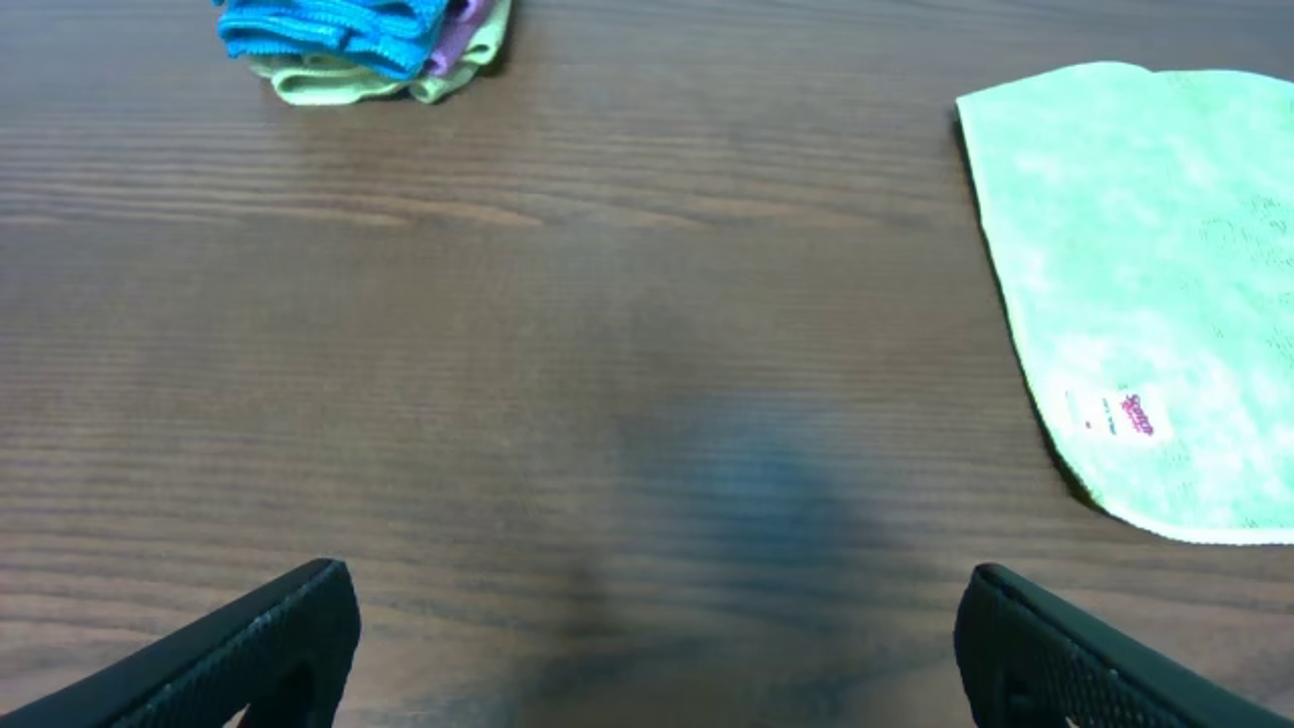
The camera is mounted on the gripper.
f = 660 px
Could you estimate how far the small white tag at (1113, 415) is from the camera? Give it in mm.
Roughly 245 millimeters from the viewpoint.
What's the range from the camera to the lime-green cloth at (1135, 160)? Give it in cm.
I'd estimate 34.0 centimeters.
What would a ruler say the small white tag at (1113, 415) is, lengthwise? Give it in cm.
I'd guess 3.8 centimeters.
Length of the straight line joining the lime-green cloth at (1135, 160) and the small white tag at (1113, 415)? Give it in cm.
Around 17.7 centimeters.
